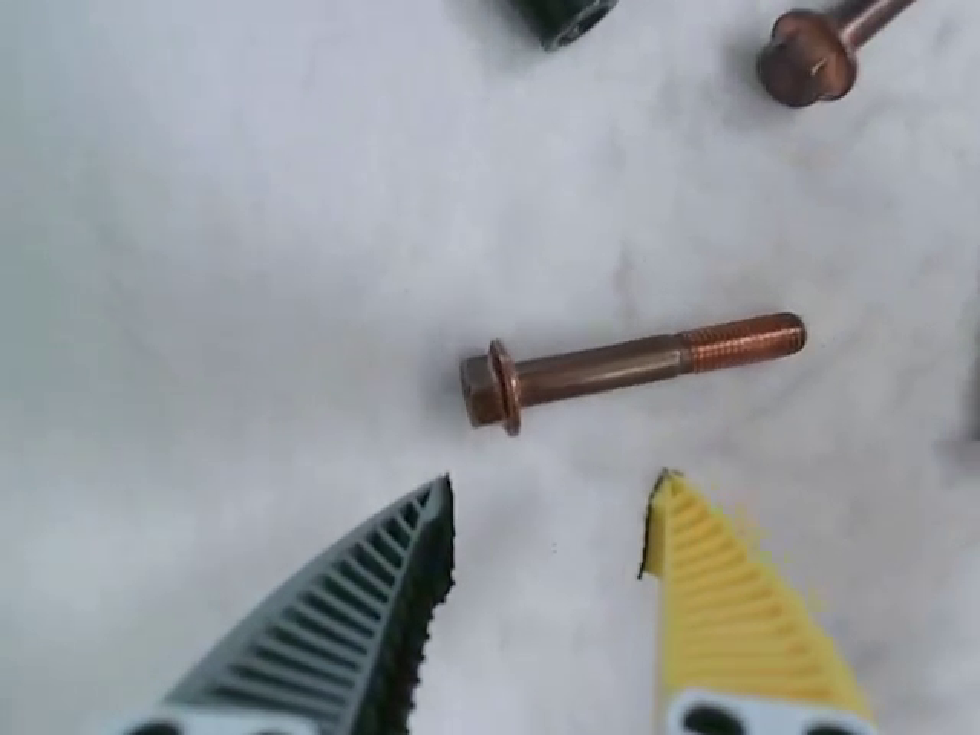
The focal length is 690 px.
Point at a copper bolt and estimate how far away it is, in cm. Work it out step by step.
Pixel: (630, 365)
Edge pixels: (463, 392), (754, 363)
Size in the image = sqrt((754 - 463)**2 + (392 - 363)**2) = 292 px
True size ~ 6.6 cm
Distance from the camera = focal length * true size / size in the image = 690 * 6.6 / 292 = 15.6 cm
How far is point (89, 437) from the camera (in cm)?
15.2
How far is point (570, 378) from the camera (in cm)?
14.7
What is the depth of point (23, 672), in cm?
15.6
